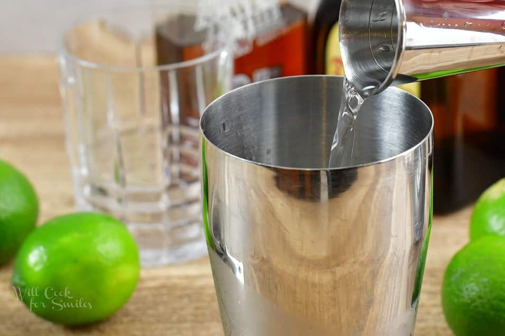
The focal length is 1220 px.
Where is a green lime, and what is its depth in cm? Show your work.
Position in the image: (76, 268)
Edge pixels: (14, 288), (137, 249)
Span in pixels = sqrt((137 - 14)^2 + (288 - 249)^2) = 129 px
True span ≈ 5.3 cm
Depth = focal length * true span / span in pixels = 1220 * 5.3 / 129 = 50.1 cm
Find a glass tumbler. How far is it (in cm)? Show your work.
Position in the image: (144, 119)
Edge pixels: (140, 9), (148, 263)
Span in pixels = sqrt((148 - 140)^2 + (263 - 9)^2) = 254 px
True span ≈ 12.1 cm
Depth = focal length * true span / span in pixels = 1220 * 12.1 / 254 = 58.1 cm
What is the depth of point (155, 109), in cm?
59.1
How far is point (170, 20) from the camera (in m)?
0.62
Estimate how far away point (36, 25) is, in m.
0.80
